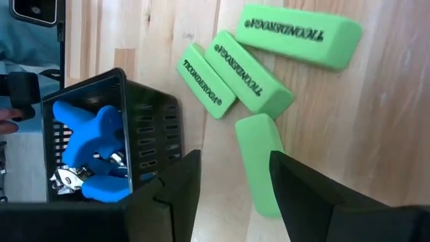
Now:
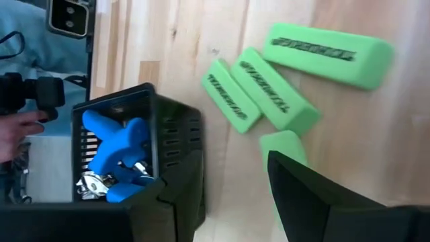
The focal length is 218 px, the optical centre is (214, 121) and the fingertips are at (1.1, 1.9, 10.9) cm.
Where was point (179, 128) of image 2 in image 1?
[154, 116]
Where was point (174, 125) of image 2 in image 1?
[149, 113]
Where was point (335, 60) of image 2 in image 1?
[306, 41]
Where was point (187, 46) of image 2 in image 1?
[162, 32]
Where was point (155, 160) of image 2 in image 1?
[127, 148]
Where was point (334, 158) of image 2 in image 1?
[307, 140]
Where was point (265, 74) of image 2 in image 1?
[238, 58]
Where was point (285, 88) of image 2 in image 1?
[258, 71]
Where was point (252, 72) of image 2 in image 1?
[227, 56]
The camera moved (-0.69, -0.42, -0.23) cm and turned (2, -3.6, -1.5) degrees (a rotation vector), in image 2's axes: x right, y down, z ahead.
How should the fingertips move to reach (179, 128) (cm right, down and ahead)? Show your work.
Match in image 1: (154, 116)
Lens distortion: small, but the shift is too small to rely on once the turn is undone
Depth ≈ 14.5 cm
Right of the camera = (x - centre x) * depth / focal length = (179 - 214) * 14.5 / 218 = -2.3 cm
Down from the camera = (y - centre y) * depth / focal length = (128 - 121) * 14.5 / 218 = 0.5 cm
From the fingertips = (right, down, depth) - fingertips = (-2.3, 0.5, 14.5) - (1.1, 1.9, 10.9) = (-3.4, -1.4, 3.6) cm
Between the fingers? no
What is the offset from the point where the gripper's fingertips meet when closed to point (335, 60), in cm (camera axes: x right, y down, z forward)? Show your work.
Match in image 1: (306, 41)
Lens distortion: small
With the camera's turn undone = (306, 41) rotated by (-2, 3.6, 1.5) degrees = (323, 50)
Parallax in x = 323 - 335 = -12 px
Pixels from centre = 323 - 214 = 109 px
Depth = (focal length * move right - pixels from centre * move ahead) / parallax = (218 * (-0.69) - 109 * (-0.23)) / (-12) = (-150.42 - (-25.07)) / (-12) = -125.35 / (-12) = 10.4 cm
Right of the camera = (x - centre x) * depth / focal length = (335 - 214) * 10.4 / 218 = 5.8 cm
Down from the camera = (y - centre y) * depth / focal length = (60 - 121) * 10.4 / 218 = -2.9 cm
From the fingertips = (right, down, depth) - fingertips = (5.8, -2.9, 10.4) - (1.1, 1.9, 10.9) = (4.7, -4.8, -0.5) cm
Between the fingers? no
